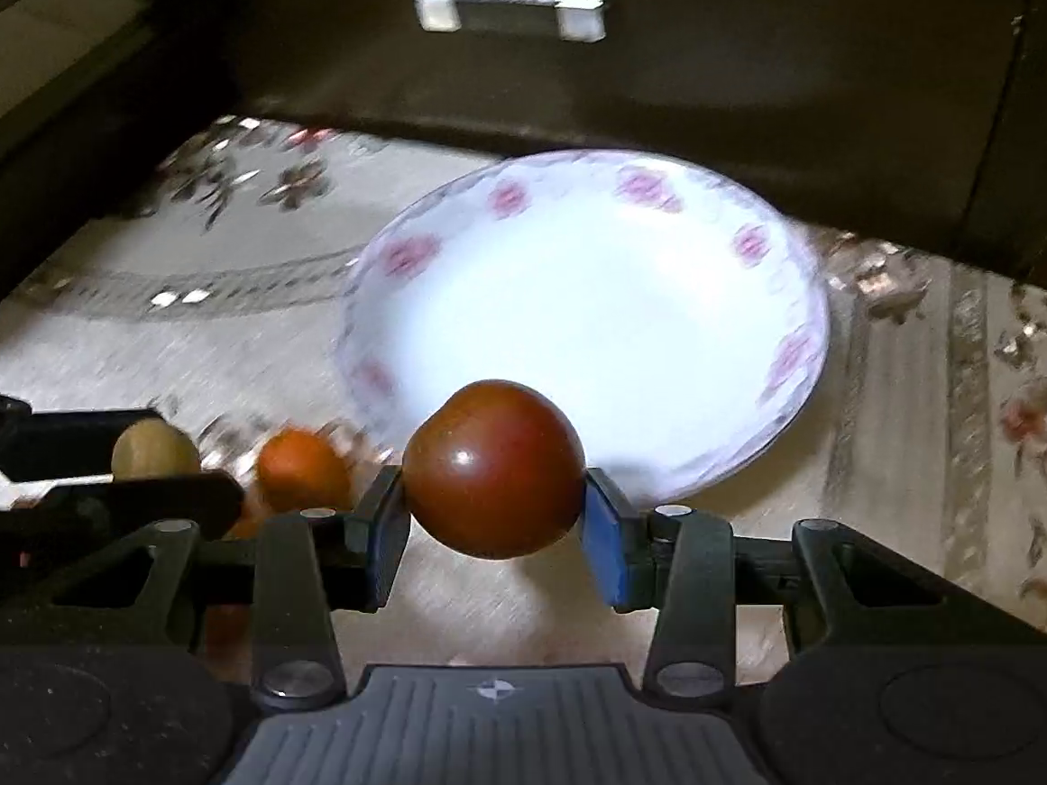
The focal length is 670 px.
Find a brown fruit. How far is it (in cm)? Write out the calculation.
Pixel: (497, 460)
Edges: (433, 536), (561, 413)
Span in the image = √((561 − 433)² + (536 − 413)²) = 178 px
Real span ≈ 3.5 cm
Depth = focal length × real span ÷ span in the image = 670 × 3.5 ÷ 178 = 13.2 cm
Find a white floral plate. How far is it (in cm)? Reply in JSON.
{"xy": [642, 290], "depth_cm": 26.8}
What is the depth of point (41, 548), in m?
0.082
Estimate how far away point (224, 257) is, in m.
0.328
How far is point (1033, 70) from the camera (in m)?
0.190
